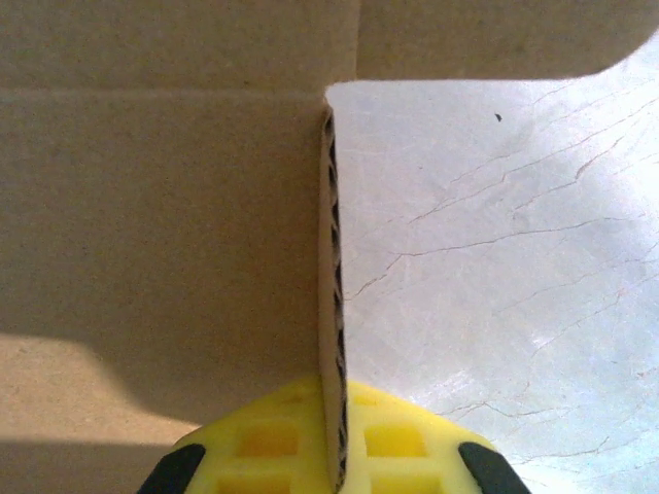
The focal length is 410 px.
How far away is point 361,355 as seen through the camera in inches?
7.92

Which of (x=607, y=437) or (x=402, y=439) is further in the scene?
(x=607, y=437)

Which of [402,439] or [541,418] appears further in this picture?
[541,418]

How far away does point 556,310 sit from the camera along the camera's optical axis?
0.198 m

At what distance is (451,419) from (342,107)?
163 mm

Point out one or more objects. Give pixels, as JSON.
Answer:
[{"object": "flat brown panel", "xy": [155, 206]}]

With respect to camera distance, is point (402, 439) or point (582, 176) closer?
point (402, 439)

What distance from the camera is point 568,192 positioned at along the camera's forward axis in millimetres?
192

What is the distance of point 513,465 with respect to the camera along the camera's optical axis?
20.6 centimetres

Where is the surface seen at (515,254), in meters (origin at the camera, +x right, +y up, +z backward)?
(0.092, -0.003, -0.195)

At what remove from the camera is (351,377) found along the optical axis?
0.203 m

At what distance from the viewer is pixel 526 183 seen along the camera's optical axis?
19.2 cm

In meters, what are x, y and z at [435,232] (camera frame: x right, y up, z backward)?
(0.053, 0.008, -0.195)

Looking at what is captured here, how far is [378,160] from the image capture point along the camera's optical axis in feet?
0.629

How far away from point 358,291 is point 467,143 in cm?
8.7

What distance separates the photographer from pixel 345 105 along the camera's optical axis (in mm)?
189

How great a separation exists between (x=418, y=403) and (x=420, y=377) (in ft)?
0.046
